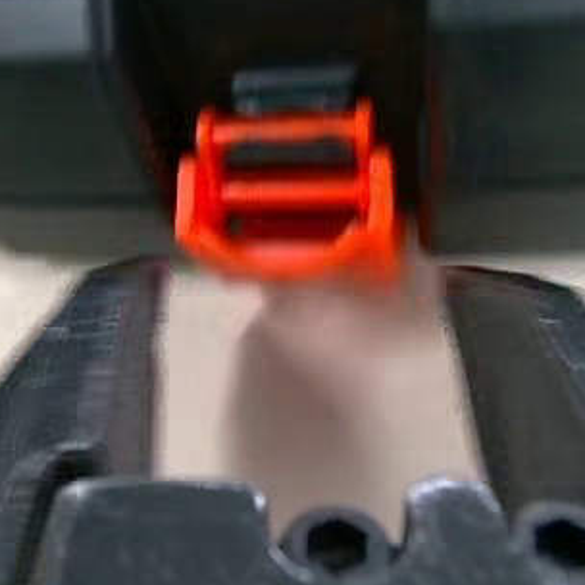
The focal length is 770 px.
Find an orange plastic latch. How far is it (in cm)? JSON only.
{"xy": [258, 222], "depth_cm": 10.6}
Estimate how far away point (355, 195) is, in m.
0.097
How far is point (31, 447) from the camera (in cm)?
6.4
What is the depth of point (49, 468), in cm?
6.2
